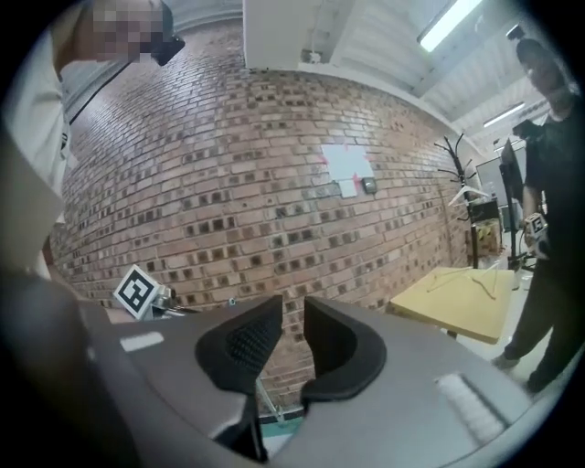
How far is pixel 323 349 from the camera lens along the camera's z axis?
0.073 metres

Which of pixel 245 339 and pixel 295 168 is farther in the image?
pixel 295 168

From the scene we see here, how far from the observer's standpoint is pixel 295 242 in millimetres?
607

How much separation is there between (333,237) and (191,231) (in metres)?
0.649

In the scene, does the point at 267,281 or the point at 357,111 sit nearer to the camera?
the point at 267,281

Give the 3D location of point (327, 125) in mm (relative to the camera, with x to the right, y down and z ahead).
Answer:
(208, -621, 700)

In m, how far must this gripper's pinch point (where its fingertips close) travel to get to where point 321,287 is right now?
0.566

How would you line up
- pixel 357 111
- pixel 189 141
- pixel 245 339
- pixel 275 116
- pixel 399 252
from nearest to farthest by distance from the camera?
pixel 245 339 → pixel 189 141 → pixel 275 116 → pixel 399 252 → pixel 357 111

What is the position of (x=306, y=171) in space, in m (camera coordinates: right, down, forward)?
(0.068, -0.285, 0.646)

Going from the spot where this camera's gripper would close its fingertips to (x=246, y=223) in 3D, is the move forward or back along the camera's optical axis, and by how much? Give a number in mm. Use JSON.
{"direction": "forward", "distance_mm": 470}

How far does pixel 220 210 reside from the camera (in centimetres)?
56.3

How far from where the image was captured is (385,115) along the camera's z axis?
2.716 ft

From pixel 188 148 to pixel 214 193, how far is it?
0.315m

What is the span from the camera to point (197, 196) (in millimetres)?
547

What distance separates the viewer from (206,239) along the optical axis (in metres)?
0.539

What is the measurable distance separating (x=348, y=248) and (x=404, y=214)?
48.9cm

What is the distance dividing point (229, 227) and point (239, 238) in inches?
2.46

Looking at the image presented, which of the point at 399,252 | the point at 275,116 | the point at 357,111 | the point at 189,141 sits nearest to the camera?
the point at 189,141

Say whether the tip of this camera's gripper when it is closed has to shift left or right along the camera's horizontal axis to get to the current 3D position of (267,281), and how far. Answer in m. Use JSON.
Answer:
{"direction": "left", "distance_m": 0.103}

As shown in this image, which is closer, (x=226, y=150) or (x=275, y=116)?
(x=226, y=150)

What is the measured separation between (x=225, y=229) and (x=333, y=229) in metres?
0.490

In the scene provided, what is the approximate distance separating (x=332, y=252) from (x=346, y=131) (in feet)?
2.439

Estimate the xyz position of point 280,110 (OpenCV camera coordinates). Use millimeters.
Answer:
(-74, -696, 656)

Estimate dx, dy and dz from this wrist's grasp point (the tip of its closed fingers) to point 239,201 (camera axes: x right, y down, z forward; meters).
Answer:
(-0.230, -0.176, 0.472)

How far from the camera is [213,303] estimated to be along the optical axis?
0.517 m

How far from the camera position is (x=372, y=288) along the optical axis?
0.657 meters

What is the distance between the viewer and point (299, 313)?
58.0cm
